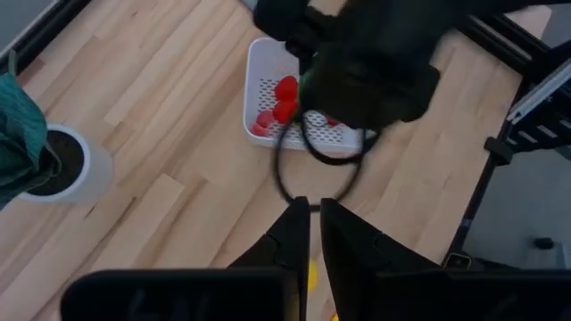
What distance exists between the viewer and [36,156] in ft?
0.893

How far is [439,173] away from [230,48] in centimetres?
43.0

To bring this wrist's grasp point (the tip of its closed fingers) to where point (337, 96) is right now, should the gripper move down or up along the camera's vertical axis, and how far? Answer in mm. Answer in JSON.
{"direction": "up", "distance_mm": 57}

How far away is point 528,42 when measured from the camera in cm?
56.6

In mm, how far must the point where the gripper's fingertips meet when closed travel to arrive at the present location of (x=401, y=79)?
82

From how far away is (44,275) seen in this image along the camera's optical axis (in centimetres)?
38.6

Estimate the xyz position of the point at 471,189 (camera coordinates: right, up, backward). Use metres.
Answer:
(0.338, -0.048, -0.526)

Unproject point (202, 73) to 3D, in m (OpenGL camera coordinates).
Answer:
(-0.139, 0.148, -0.475)

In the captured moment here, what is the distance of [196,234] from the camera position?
1.415 feet

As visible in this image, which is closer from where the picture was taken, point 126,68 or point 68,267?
point 68,267

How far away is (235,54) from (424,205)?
41.9 centimetres

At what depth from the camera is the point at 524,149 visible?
0.721m

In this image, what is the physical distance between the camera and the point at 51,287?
0.385m

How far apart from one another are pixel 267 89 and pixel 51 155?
307 millimetres

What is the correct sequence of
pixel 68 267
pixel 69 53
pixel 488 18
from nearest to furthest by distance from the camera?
pixel 68 267 → pixel 69 53 → pixel 488 18

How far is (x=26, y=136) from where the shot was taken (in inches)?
10.32

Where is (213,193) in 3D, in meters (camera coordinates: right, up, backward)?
(-0.114, -0.046, -0.446)

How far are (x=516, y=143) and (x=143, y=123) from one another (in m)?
0.838

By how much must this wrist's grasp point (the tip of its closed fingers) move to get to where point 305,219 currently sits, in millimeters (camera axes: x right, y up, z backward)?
(-5, 2, 24)

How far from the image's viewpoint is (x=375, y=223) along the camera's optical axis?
0.482 meters

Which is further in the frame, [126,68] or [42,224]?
[126,68]

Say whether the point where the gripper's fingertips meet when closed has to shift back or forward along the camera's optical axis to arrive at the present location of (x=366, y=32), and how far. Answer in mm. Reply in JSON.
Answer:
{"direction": "forward", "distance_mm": 27}

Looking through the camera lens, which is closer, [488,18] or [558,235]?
[488,18]

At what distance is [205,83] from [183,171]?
0.149 metres

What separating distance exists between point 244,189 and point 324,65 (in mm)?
328

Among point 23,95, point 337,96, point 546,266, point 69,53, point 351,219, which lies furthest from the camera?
point 546,266

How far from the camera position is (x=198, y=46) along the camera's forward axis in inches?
18.95
